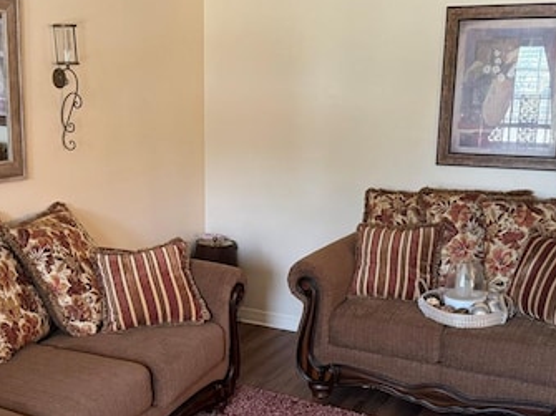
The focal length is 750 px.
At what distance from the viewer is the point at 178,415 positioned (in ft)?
10.2

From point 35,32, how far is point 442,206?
2.20 meters

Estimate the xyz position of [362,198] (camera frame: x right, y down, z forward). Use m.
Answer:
(0.50, -0.06, 4.45)

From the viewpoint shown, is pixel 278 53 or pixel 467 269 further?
pixel 278 53

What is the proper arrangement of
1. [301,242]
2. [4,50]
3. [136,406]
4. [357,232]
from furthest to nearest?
[301,242] > [357,232] > [4,50] > [136,406]

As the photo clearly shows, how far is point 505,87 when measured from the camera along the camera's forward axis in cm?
400

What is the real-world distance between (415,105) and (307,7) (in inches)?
34.1

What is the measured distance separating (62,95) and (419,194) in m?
1.93

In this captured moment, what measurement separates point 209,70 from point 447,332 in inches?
91.9

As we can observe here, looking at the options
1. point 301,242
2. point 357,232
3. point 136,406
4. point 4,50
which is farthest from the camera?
point 301,242

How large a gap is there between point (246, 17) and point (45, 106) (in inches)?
61.0

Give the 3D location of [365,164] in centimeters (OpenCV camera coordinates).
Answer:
(52, -25, 442)

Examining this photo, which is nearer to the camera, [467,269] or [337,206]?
[467,269]

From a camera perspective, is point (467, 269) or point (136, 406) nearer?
point (136, 406)

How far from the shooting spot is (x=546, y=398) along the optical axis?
3.20 metres

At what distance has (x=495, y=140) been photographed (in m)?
4.07

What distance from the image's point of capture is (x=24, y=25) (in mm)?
3401

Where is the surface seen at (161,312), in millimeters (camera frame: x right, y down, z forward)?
(-509, 458, 3240)

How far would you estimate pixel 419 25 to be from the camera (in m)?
4.17

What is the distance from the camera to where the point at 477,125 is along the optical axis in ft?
13.4

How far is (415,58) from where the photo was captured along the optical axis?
4.20 metres

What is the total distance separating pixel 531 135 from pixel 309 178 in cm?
131

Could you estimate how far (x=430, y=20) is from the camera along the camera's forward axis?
13.6 feet
